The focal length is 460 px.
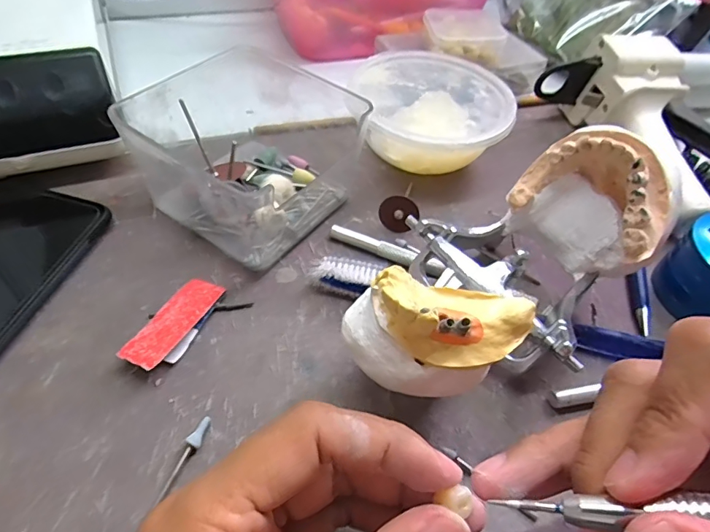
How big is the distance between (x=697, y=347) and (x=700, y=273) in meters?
0.151

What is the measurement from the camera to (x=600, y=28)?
37.2 centimetres

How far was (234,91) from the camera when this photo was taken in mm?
282

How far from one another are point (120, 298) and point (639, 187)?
0.798 ft

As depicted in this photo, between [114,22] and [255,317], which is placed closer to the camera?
[255,317]

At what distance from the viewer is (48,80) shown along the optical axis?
23.9cm

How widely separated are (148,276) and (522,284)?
200mm

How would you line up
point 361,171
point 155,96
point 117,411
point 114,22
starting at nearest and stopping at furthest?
point 117,411
point 155,96
point 361,171
point 114,22

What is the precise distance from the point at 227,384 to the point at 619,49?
334 millimetres

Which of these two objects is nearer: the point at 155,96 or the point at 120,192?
the point at 155,96

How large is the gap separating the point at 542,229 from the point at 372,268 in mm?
91

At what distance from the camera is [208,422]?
189 mm

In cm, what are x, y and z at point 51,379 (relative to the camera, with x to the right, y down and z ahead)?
(-13.1, 4.9, 19.7)

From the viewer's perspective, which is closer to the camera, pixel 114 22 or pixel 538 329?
pixel 538 329

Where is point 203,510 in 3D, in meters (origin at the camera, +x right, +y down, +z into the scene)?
(-0.036, 0.059, 0.110)

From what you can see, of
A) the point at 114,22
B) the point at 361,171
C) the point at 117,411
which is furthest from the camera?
the point at 114,22

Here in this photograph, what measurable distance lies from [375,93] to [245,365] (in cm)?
18.6

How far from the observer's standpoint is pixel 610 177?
0.223 metres

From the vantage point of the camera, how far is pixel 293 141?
33.6cm

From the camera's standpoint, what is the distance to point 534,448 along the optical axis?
14.0cm

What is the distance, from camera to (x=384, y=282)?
0.161 m

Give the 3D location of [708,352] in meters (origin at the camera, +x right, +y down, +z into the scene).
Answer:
(0.084, 0.021, 0.111)

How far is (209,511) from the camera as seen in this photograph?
0.110 m
